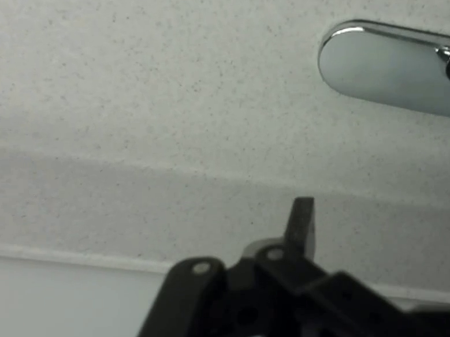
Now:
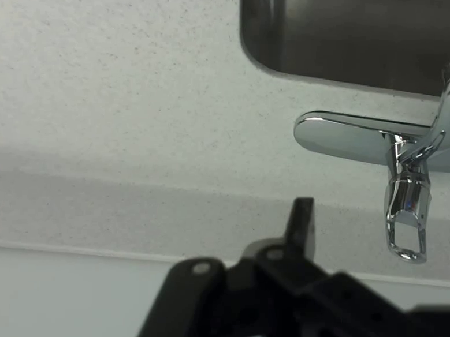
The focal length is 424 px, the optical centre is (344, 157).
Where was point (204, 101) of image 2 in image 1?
[182, 2]
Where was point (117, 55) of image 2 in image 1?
out of view
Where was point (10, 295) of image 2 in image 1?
out of view
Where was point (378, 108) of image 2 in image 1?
[449, 14]
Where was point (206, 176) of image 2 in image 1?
[185, 146]
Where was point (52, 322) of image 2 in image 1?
out of view
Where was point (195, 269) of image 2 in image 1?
on the gripper
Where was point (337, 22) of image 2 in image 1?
out of view
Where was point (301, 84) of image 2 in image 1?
out of view
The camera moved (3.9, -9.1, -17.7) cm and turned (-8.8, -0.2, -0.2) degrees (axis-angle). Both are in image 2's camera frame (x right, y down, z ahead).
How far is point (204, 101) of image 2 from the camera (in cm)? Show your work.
Match in image 1: (182, 2)
Lens distortion: small
With the camera's turn undone = (182, 2) rotated by (8.8, 0.2, 0.2) degrees = (173, -77)
Disparity in y = -77 - 101 = -178 px
Pixels from centre = -77 - 157 = -234 px
Depth = (focal length * move down - pixels from centre * move ahead) / disparity = (424 * (-9.1) - (-234) * (-17.7)) / (-178) = (-3858.4 - 4141.8) / (-178) = -8000.2 / (-178) = 44.9 cm
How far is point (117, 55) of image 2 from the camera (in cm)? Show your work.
Match in image 1: out of view, so can't triangulate
Depth ~ 40.5 cm
